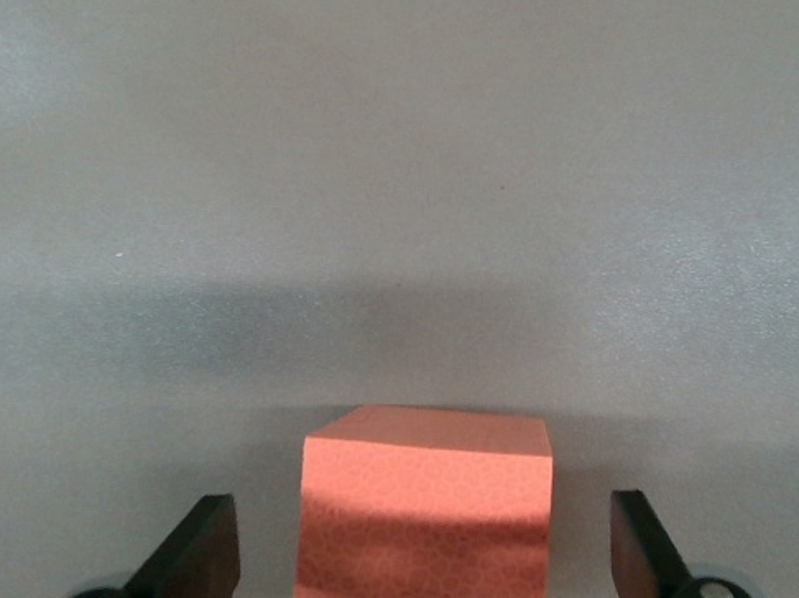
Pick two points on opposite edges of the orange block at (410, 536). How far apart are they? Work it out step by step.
Actual size ≈ 5.7 cm
Edge pixels: (302, 530), (546, 545)
Size in the image = √((546 - 302)² + (545 - 530)²) = 244 px
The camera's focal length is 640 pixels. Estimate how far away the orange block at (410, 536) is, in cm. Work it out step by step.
Depth = focal length · actual size / size in the image = 640 · 5.7 / 244 = 15.0 cm
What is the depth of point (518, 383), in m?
0.21
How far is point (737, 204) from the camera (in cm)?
20.9
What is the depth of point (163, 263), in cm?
22.2
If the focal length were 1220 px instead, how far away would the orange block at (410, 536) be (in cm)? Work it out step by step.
Depth = focal length · actual size / size in the image = 1220 · 5.7 / 244 = 28.5 cm
